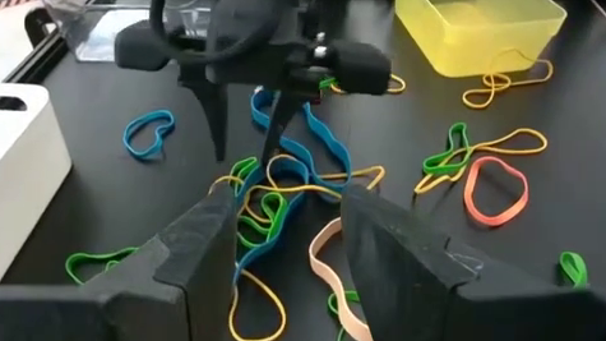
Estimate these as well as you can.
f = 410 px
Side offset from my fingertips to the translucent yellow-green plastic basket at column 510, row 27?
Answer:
Right 0.248m.
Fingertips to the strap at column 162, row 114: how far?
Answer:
~0.352m.
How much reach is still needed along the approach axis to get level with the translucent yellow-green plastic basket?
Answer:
~0.327m.
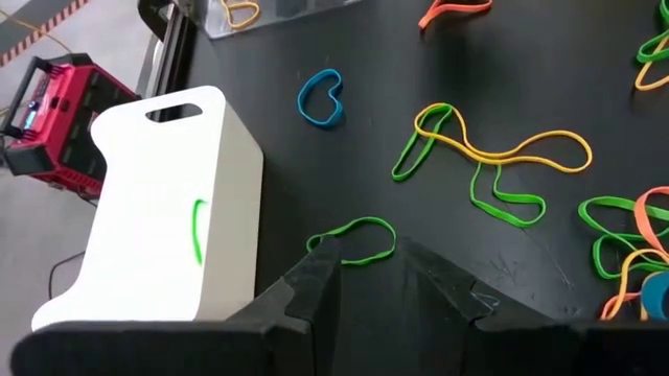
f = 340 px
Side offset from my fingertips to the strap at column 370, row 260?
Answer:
Right 0.015m.
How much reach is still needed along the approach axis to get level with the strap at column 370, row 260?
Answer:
~0.137m.
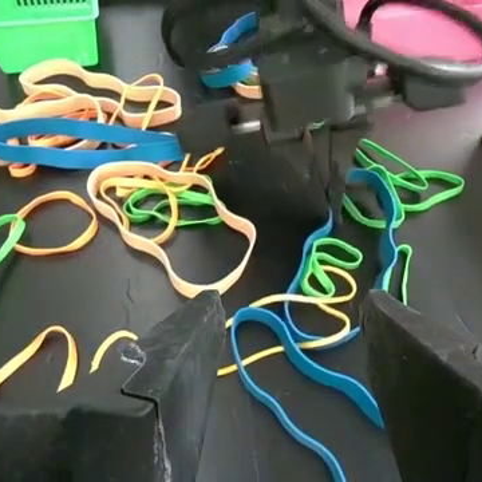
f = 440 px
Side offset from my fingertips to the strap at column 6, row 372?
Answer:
Left 0.157m.
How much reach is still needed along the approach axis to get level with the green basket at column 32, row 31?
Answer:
~0.334m.
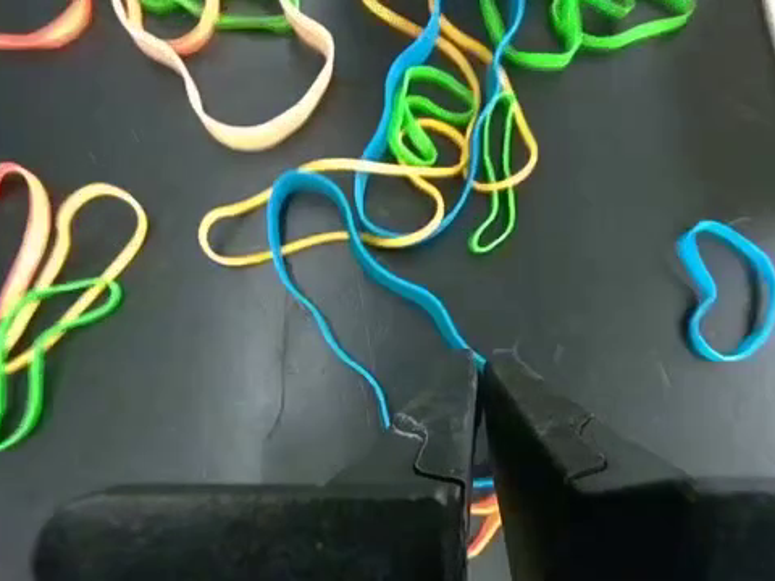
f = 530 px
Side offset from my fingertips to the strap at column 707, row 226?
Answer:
Right 0.117m.
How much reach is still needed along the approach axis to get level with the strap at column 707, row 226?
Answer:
~0.146m.
